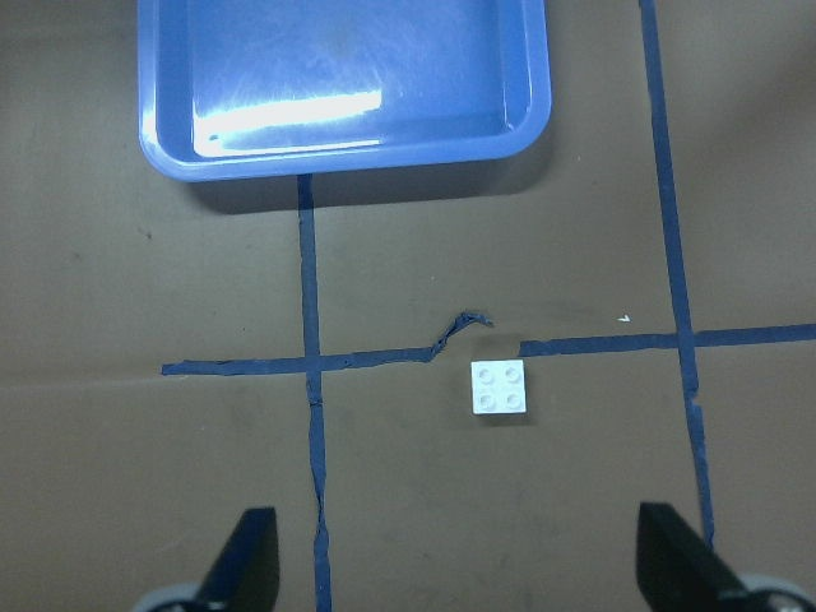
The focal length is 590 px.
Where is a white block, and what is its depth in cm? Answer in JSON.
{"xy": [497, 381], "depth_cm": 35.9}
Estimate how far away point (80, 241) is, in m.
0.41
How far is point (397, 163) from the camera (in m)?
0.37
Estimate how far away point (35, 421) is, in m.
0.40
